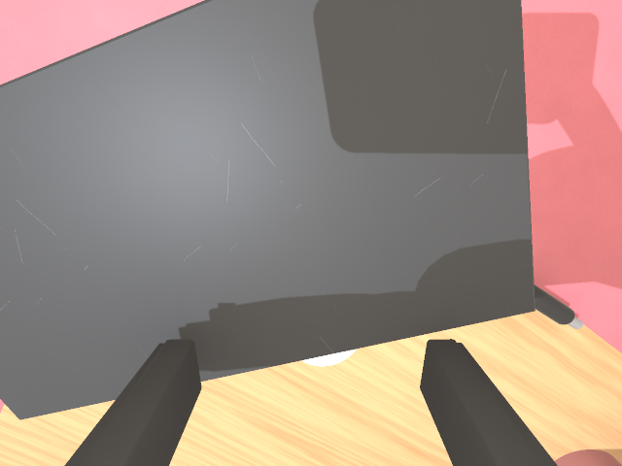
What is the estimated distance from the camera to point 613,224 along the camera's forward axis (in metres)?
0.142

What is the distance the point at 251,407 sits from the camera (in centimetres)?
19.6

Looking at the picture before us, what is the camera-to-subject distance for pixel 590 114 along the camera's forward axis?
0.409 feet

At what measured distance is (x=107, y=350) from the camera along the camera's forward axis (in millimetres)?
89

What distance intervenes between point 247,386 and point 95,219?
15.7cm

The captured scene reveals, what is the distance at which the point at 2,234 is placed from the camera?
0.076 metres

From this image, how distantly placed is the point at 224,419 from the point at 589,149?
0.259 metres

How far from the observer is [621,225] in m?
0.142

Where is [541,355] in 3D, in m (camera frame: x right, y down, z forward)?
(0.137, 0.073, 0.172)

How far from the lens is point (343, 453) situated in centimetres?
21.0

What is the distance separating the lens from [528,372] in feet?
0.580

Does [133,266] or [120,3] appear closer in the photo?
[133,266]

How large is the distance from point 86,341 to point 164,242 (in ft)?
0.147

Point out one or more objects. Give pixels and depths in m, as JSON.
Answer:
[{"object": "plug", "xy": [555, 309], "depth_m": 0.148}, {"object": "box", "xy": [260, 190], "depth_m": 0.069}]

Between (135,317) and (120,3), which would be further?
(120,3)

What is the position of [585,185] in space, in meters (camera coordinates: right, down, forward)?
(0.128, -0.022, 0.136)

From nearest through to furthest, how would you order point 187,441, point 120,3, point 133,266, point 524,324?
1. point 133,266
2. point 120,3
3. point 524,324
4. point 187,441

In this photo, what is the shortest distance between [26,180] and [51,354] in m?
0.056
